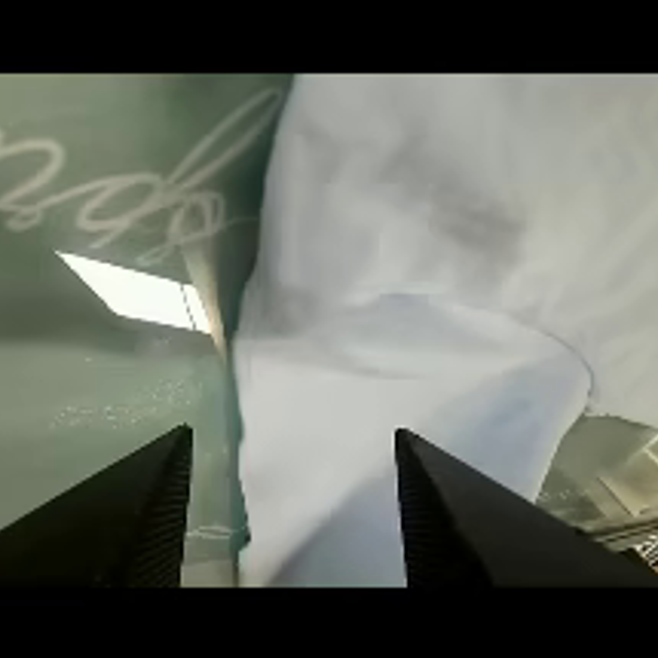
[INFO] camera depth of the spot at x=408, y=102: 17.0 centimeters
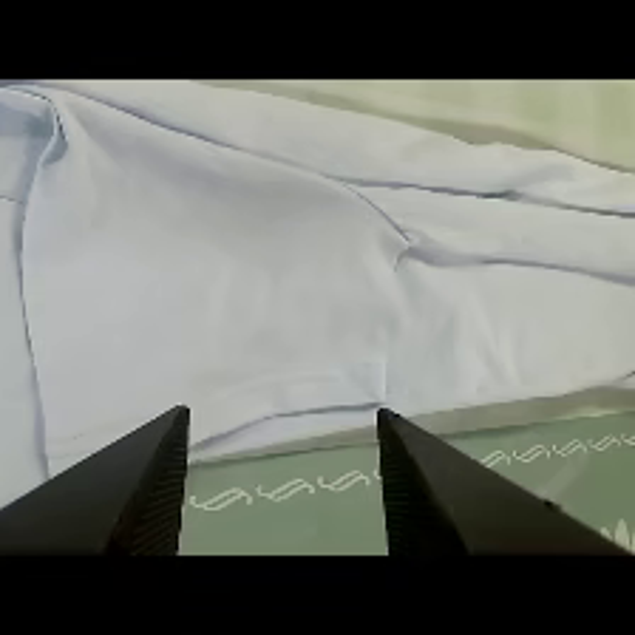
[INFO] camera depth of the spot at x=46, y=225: 28.9 centimeters
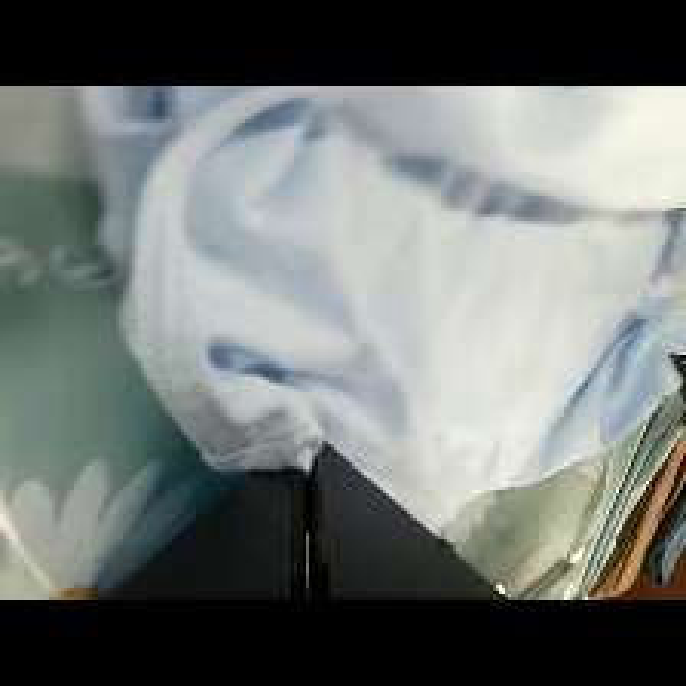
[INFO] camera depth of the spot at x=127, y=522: 22.2 centimeters
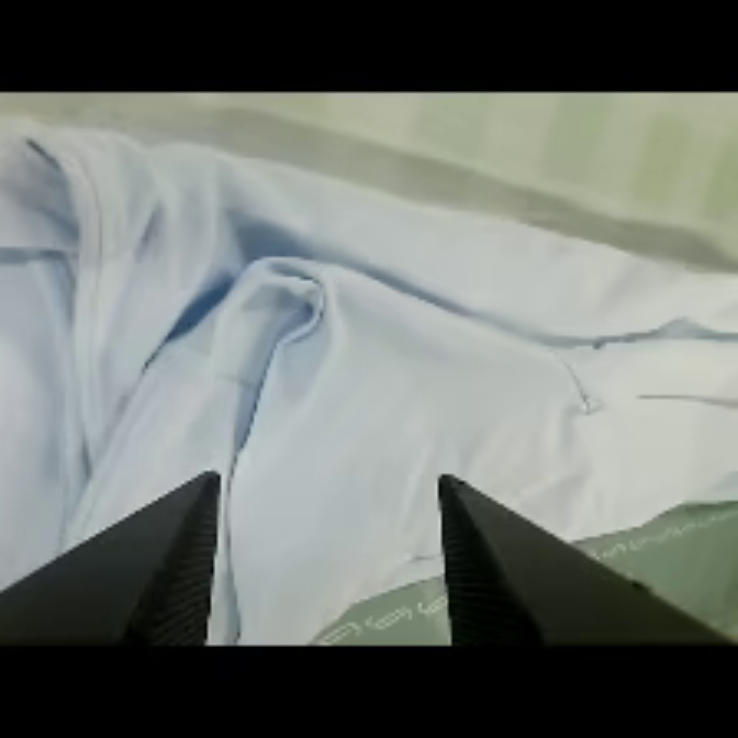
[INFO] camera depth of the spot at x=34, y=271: 21.8 centimeters
